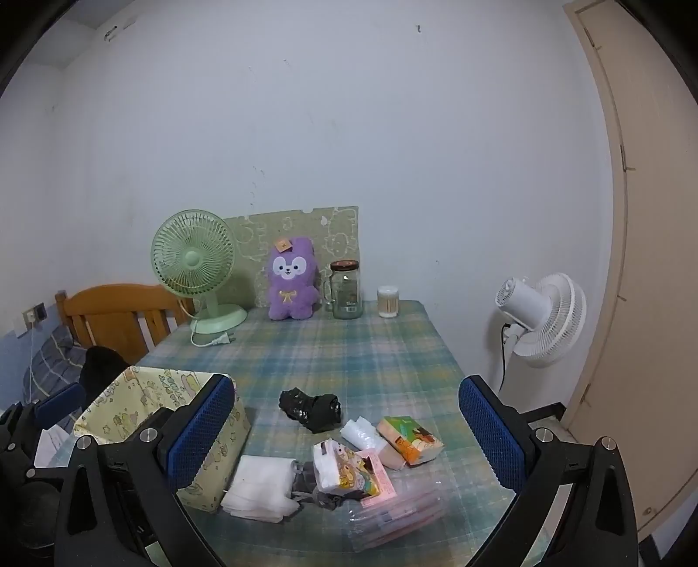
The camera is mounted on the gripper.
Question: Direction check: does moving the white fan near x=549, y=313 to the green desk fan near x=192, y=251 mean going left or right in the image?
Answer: left

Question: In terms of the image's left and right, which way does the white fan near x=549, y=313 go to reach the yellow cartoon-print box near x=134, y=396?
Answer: left

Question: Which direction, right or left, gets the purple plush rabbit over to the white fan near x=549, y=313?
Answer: right

